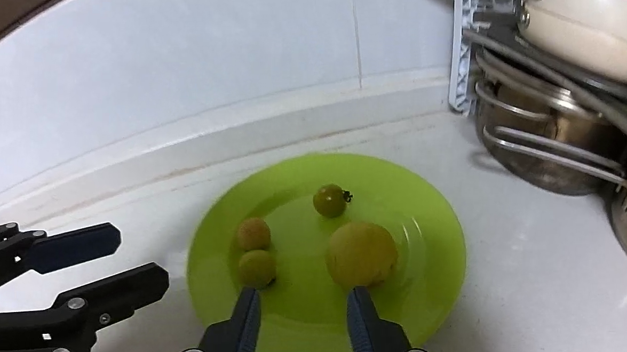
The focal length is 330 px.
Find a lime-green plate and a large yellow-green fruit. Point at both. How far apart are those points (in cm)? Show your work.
Lime-green plate: at (438, 299), depth: about 20.4 cm
Large yellow-green fruit: at (362, 254), depth: about 20.7 cm
Offset in the image plane: about 6.3 cm
Depth offset = 20.7 - 20.4 = 0.3 cm
Distance = sqrt(offset in the image plane^2 + depth offset^2) = sqrt(6.3^2 + 0.3^2) = 6.3 cm
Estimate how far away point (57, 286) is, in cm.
27.3
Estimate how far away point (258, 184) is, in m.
0.317
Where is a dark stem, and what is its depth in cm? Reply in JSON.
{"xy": [348, 197], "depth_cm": 29.6}
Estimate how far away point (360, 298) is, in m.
0.104
